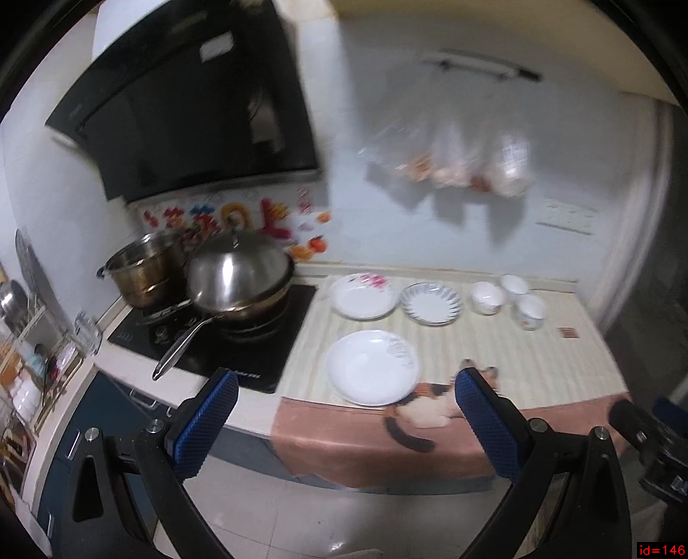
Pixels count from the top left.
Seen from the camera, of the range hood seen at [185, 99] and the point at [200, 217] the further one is the point at [200, 217].
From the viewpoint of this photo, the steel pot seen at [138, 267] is 59.8 cm away.
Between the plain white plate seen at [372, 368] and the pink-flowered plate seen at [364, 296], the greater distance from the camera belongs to the pink-flowered plate.
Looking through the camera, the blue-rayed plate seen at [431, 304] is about 80.5 cm away.
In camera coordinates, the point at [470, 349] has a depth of 64.5 cm.
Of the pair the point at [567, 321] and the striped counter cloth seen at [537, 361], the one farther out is the point at [567, 321].
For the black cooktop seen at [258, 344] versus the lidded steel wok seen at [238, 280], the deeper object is the black cooktop.
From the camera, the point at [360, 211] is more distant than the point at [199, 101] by 30.9 cm.
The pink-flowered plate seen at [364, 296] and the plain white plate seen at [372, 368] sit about 28.9 cm from each other.
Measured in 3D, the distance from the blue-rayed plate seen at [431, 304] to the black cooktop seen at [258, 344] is 53.2 cm.
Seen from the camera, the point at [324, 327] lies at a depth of 74.0 cm.
